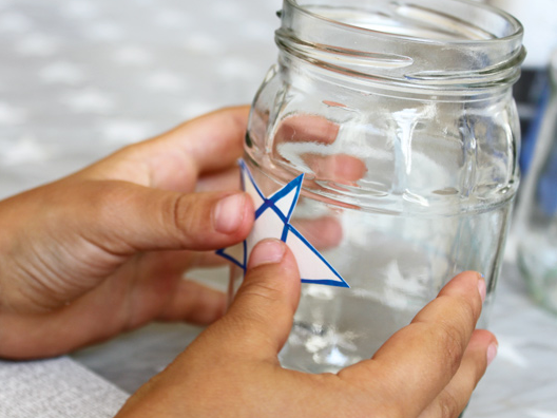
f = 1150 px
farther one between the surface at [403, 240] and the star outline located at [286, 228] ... surface at [403, 240]
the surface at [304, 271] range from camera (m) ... 0.335
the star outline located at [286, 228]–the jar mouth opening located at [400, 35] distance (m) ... 0.064
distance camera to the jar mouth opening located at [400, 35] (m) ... 0.315
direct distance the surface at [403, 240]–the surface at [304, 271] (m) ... 0.071
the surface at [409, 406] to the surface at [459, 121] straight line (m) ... 0.085
